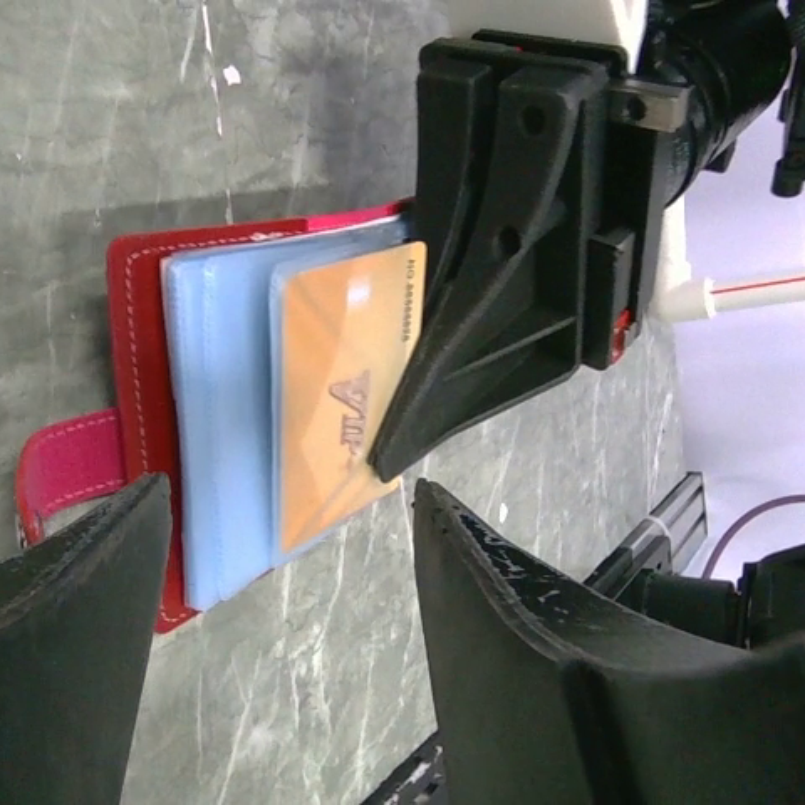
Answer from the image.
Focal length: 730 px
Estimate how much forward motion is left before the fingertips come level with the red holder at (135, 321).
41 mm
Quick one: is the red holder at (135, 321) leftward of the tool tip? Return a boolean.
True
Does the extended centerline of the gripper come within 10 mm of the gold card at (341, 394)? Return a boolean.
False
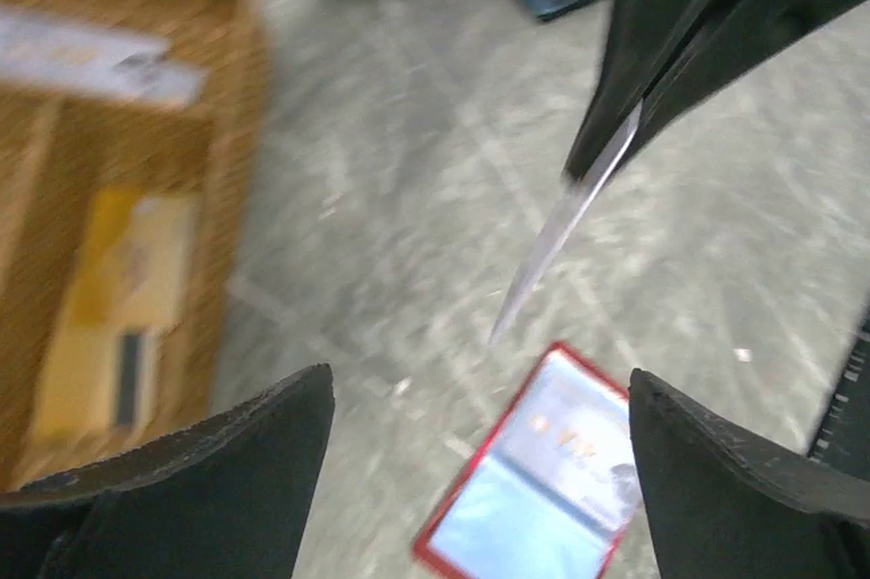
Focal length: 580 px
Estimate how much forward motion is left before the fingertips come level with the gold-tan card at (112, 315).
118 mm
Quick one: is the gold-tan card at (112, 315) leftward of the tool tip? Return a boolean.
True
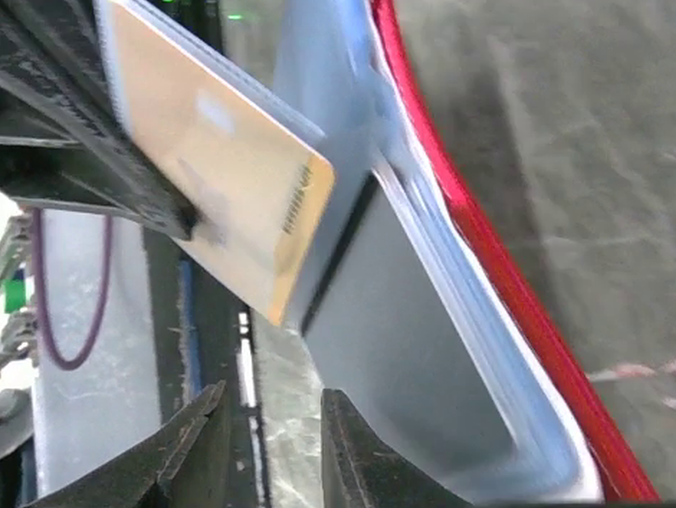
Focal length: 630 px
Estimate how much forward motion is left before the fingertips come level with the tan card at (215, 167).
35 mm
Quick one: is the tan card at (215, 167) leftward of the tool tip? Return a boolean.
True
